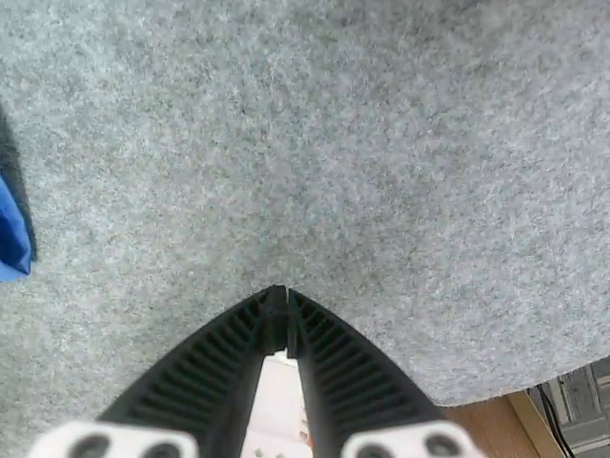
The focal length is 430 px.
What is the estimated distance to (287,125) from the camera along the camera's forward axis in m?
0.192

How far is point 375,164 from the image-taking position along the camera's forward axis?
0.197 m

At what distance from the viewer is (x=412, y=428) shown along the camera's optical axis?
78mm

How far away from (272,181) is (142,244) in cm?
7.5

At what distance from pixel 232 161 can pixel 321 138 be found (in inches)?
1.68

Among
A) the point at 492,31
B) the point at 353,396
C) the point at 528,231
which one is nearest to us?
the point at 353,396

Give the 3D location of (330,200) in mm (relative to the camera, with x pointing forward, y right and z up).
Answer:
(204, 8, 14)

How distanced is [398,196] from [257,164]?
0.222ft

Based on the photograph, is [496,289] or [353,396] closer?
[353,396]

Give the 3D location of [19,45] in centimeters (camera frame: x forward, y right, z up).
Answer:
(18.3, -12.6, 7.9)

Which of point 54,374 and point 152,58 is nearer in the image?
point 152,58

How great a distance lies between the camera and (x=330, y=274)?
0.718 ft

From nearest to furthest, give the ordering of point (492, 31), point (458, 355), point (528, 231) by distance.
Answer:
point (492, 31)
point (528, 231)
point (458, 355)

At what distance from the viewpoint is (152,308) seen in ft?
0.761

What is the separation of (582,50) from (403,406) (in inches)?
6.68

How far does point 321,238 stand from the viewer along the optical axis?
21.2 centimetres

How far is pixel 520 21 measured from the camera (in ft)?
0.569

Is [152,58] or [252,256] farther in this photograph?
[252,256]

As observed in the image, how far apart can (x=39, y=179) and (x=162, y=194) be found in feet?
0.194

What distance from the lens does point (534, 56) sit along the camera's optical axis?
17.8 centimetres

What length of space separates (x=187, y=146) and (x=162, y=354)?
0.399 feet

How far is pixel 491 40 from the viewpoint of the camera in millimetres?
176

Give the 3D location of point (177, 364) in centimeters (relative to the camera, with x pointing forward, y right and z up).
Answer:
(9.5, -3.0, -3.0)
